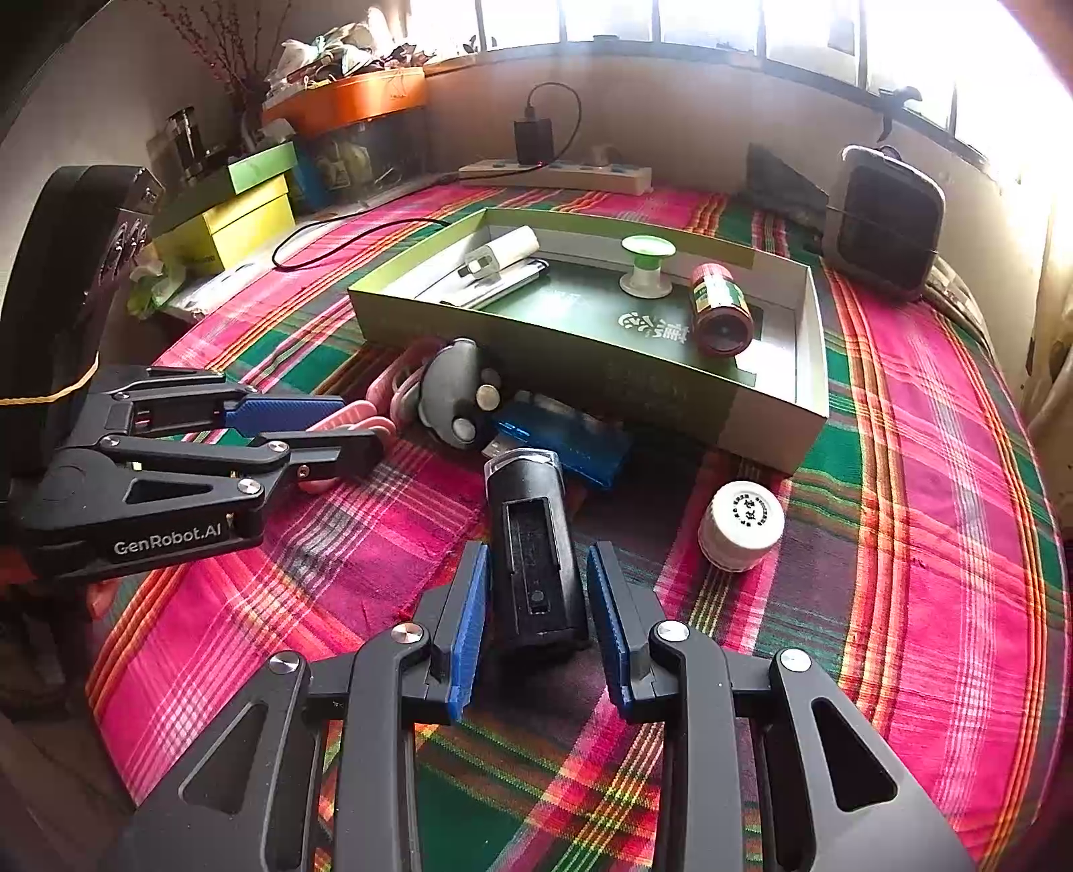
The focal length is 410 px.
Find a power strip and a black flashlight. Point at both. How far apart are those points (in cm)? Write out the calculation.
Power strip: pixel (557, 175), depth ≈ 43.5 cm
Black flashlight: pixel (534, 557), depth ≈ 10.9 cm
Difference across the image ≈ 37.5 cm
Depth difference = 43.5 - 10.9 = 32.6 cm
Straight-line distance = sqrt(difference across the image^2 + depth difference^2) = sqrt(37.5^2 + 32.6^2) = 49.7 cm
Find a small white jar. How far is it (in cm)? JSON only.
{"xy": [742, 527], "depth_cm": 11.8}
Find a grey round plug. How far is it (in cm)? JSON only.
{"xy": [457, 396], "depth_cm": 16.1}
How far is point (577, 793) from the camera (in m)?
0.09
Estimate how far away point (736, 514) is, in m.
0.12
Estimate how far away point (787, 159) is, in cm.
35.5
